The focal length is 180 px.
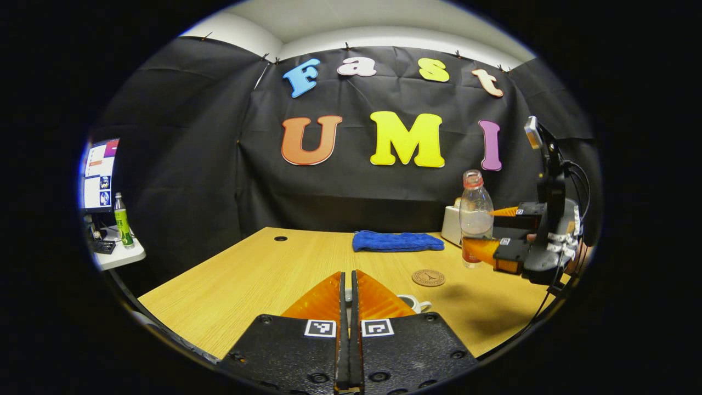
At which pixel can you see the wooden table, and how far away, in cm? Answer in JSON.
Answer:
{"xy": [263, 274], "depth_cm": 35.0}

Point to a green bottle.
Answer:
[122,220]

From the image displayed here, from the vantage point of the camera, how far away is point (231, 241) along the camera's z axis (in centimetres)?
71.7

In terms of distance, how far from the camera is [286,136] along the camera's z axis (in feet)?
2.558

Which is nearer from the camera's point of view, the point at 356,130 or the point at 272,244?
the point at 272,244

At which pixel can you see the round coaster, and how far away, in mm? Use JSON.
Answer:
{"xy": [428, 277], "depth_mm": 373}

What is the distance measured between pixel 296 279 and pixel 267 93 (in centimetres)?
108.9

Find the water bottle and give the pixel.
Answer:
(475, 214)

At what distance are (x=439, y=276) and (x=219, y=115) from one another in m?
1.144

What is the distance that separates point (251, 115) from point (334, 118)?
48.7 centimetres

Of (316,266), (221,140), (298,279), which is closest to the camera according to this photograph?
(298,279)

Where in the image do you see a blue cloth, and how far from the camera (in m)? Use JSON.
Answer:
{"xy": [397, 241], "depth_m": 0.607}

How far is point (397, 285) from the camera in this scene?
13.96 inches

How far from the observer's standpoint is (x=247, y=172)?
0.791 meters

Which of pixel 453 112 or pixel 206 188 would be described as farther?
pixel 453 112

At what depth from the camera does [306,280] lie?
36.0 centimetres

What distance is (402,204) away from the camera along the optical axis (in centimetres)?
72.8

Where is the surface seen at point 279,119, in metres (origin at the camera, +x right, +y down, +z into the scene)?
(-0.373, -0.495, 0.786)

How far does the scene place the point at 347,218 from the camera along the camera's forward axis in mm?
765

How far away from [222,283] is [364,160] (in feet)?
2.355

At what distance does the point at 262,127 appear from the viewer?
772 mm

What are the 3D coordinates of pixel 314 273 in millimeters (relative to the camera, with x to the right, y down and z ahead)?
(-89, 205, 399)
